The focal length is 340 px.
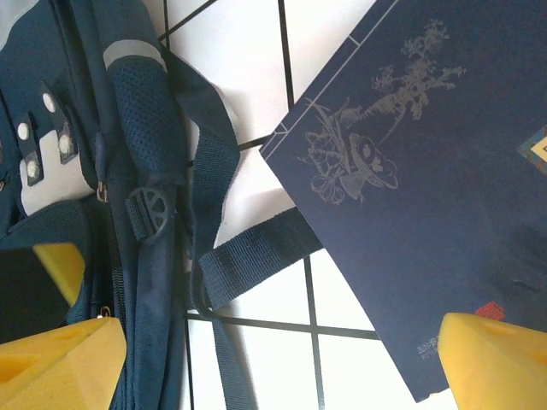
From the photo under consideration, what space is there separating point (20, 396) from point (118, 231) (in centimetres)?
15.5

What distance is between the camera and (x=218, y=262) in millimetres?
155

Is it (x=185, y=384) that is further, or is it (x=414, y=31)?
(x=185, y=384)

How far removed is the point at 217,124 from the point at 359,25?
0.09 m

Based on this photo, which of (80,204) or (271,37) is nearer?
(271,37)

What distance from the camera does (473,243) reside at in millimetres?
116

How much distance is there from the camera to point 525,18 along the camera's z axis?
0.11 m

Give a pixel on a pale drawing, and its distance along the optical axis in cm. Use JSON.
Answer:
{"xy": [366, 161], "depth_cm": 14.0}

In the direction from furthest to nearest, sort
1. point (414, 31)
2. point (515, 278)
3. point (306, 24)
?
point (306, 24) > point (414, 31) > point (515, 278)

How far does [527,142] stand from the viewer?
107 mm

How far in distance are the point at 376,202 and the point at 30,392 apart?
0.12 meters

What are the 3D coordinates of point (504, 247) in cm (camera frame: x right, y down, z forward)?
(7.6, 1.3, 11.0)

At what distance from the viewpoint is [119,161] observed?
21.1cm

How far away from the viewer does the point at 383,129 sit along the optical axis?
0.14m

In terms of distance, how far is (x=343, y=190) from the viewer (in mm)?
147

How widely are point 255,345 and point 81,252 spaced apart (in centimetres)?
13.3

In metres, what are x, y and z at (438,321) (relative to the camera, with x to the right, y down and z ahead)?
(0.060, 0.041, 0.121)

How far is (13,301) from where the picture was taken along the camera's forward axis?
0.15 m
